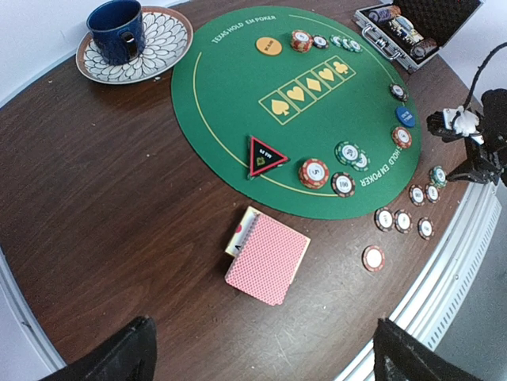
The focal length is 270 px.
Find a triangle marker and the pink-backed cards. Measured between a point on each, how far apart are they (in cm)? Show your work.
Triangle marker: pixel (266, 155), depth ≈ 36.9 cm
Pink-backed cards: pixel (267, 259), depth ≈ 30.5 cm
Gap across the image ≈ 13.0 cm
Depth gap = 36.9 - 30.5 = 6.4 cm
Distance = sqrt(gap across the image^2 + depth gap^2) = sqrt(13.0^2 + 6.4^2) = 14.5 cm
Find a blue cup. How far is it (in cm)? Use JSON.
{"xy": [116, 30], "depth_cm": 29.4}
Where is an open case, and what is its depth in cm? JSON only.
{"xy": [412, 36], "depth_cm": 55.2}
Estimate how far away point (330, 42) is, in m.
0.49
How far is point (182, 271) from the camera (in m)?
0.32
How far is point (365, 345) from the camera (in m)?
0.33
